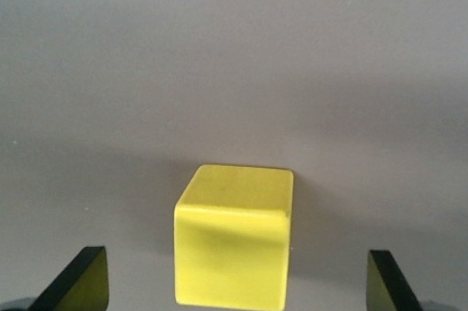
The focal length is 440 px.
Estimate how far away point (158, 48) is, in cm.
22.4
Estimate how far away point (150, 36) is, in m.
0.22
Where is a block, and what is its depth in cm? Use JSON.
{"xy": [234, 252], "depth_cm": 18.9}
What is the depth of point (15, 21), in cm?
22.6
